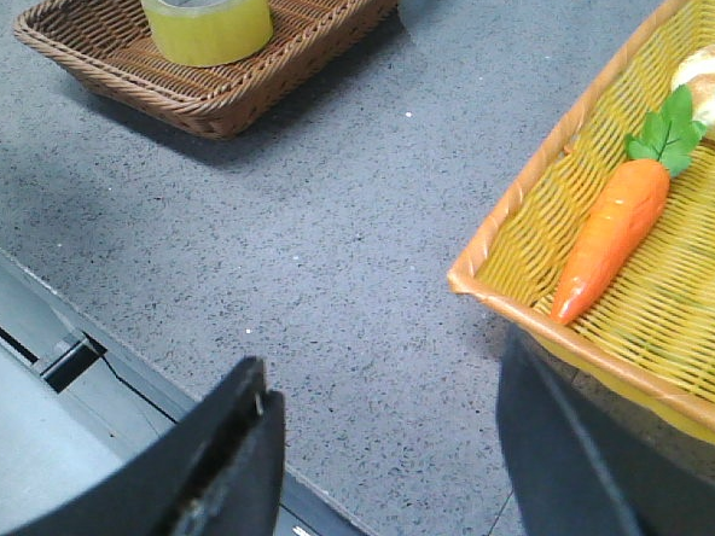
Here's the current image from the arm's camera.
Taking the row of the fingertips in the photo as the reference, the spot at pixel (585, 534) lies below it.
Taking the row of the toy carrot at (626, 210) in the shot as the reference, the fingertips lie below it.
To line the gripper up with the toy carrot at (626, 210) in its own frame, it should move 15.1 centimetres to the right and 4.6 centimetres down.
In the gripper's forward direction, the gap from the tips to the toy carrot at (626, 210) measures 25.4 centimetres.
